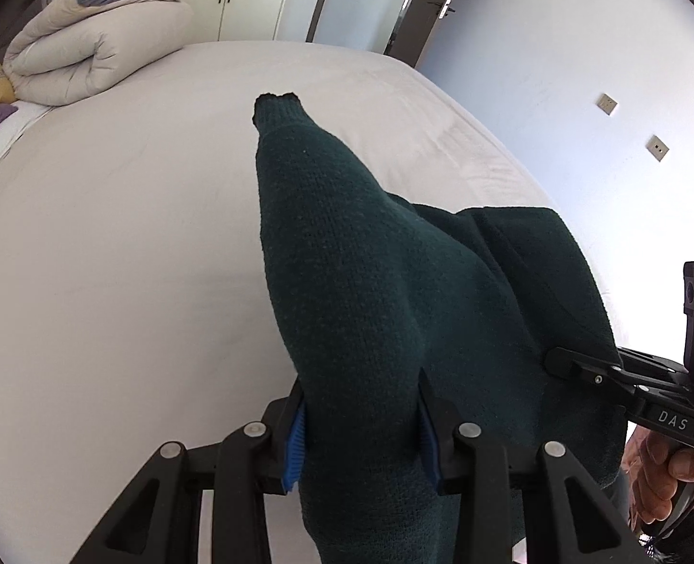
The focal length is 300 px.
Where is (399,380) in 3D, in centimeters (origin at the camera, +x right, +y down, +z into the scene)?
(1.6, 3.1, 8.8)

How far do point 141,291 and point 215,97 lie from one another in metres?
0.503

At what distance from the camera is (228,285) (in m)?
0.280

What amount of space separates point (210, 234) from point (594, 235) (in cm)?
155.3

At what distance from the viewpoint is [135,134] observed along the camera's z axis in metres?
0.394

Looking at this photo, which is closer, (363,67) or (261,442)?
(261,442)

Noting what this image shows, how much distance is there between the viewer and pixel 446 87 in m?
1.690

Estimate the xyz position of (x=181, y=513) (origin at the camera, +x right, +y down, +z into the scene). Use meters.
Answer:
(-0.040, 0.054, 0.045)

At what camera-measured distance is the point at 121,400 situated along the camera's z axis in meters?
0.190

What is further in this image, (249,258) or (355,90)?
(355,90)

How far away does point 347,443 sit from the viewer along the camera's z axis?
0.283ft

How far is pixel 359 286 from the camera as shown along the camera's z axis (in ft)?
0.287

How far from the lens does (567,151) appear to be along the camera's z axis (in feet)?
3.540

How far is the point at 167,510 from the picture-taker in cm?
4.1

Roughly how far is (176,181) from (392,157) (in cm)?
36.3

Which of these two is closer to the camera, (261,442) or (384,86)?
(261,442)

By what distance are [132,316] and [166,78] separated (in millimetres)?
763

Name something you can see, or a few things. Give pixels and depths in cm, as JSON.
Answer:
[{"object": "white bed", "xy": [121, 254], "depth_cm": 26.7}]
